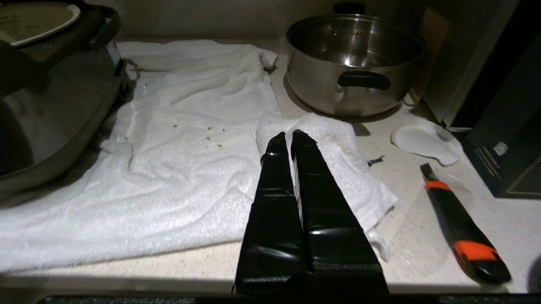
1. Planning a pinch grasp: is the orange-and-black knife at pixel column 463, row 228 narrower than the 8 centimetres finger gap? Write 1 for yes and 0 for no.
1
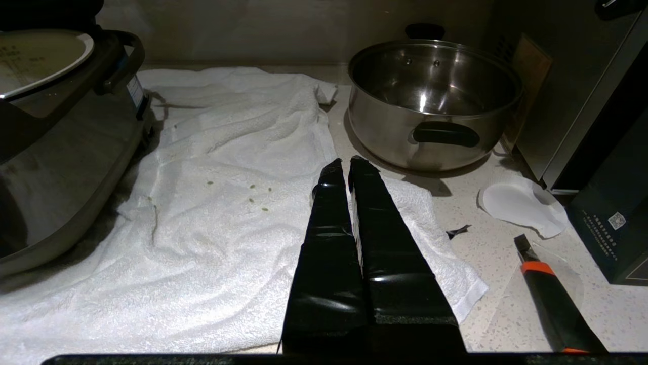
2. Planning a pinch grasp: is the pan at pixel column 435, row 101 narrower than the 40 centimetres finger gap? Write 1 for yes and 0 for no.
1
